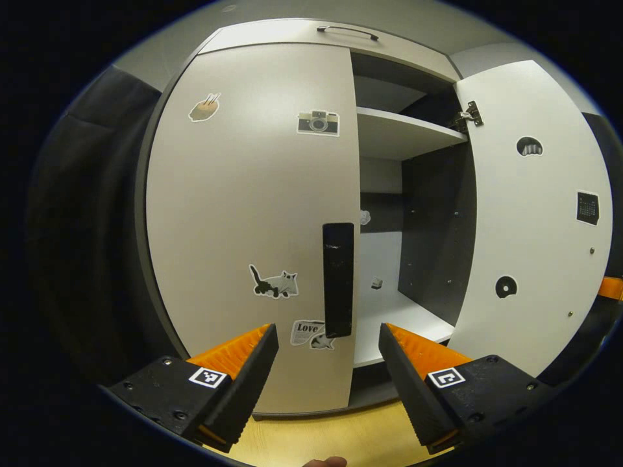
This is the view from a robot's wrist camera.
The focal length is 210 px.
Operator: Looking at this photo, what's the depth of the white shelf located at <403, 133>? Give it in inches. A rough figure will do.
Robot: 12 in, roughly.
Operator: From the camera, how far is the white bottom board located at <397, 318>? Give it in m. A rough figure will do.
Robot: 0.41 m or so.
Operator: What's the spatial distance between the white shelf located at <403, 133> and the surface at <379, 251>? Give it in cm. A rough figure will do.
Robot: Roughly 35 cm.
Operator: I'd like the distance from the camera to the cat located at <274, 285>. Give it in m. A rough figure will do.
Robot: I'd say 0.22 m.
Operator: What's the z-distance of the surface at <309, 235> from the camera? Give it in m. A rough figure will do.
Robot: Maybe 0.22 m.
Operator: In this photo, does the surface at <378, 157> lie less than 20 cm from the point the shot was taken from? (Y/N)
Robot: N
